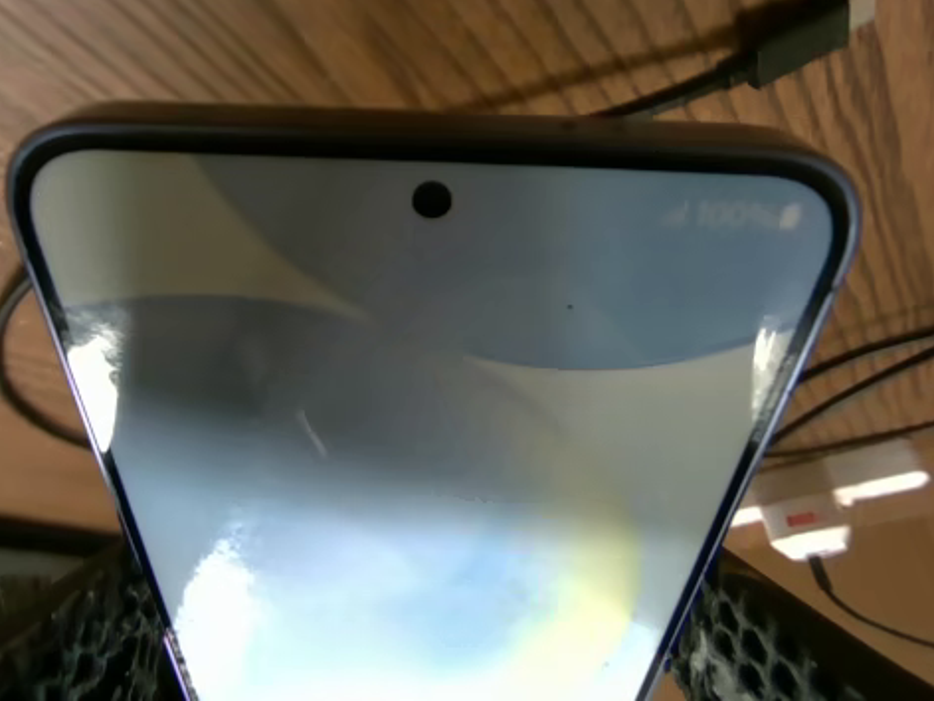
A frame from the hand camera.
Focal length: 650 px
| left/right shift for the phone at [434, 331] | Right by 0.1 cm. |
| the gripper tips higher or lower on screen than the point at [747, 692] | Higher. |
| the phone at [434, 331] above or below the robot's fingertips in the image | Above. |
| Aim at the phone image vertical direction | Up. |
